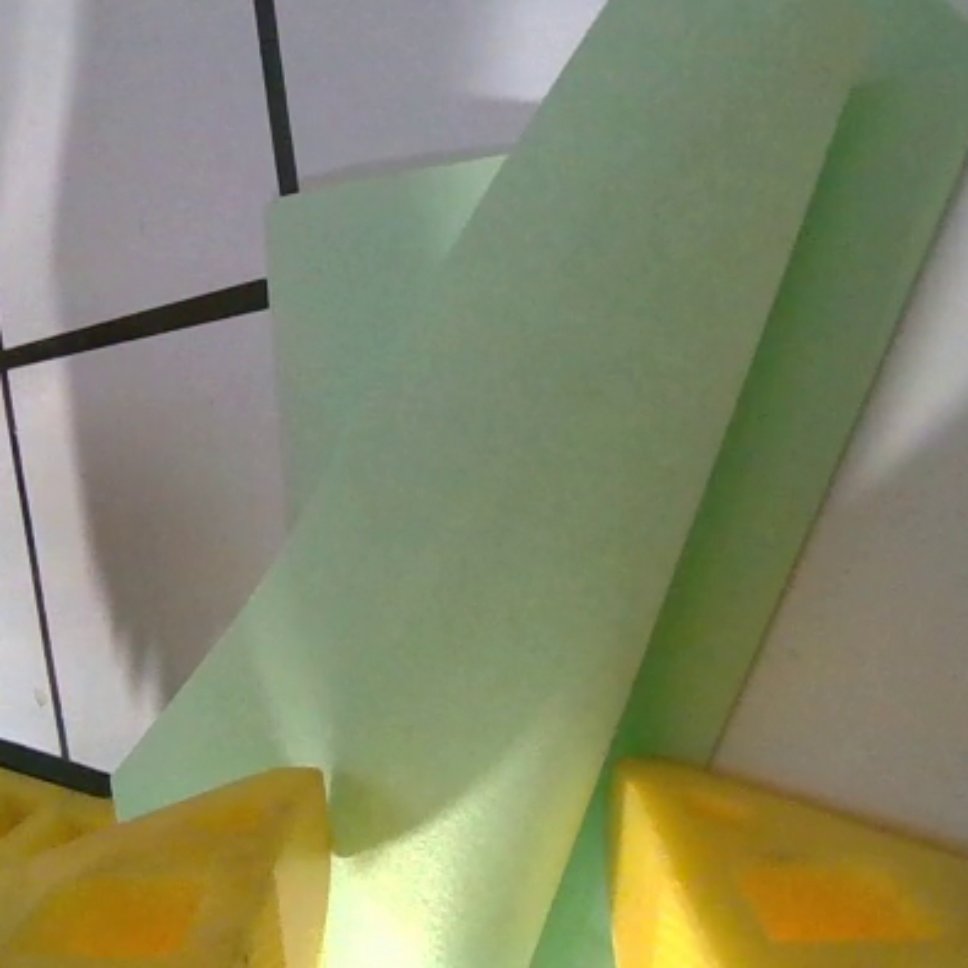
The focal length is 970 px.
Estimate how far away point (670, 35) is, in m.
0.073
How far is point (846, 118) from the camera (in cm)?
7.0
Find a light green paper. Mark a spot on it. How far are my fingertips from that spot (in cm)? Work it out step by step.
Where the fingertips would meet: pixel (464, 816), depth ≈ 9.3 cm
Light green paper: pixel (439, 638), depth ≈ 8.8 cm
Forward = object depth - fingertip depth = 8.8 - 9.3 = -0.5 cm
Right of the fingertips ≈ -0.2 cm
Down from the fingertips ≈ -1.8 cm
Distance = √(forward² + right² + down²) = √((-0.5)² + (-0.2)² + (-1.8)²) = 1.9 cm
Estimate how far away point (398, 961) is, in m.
0.096
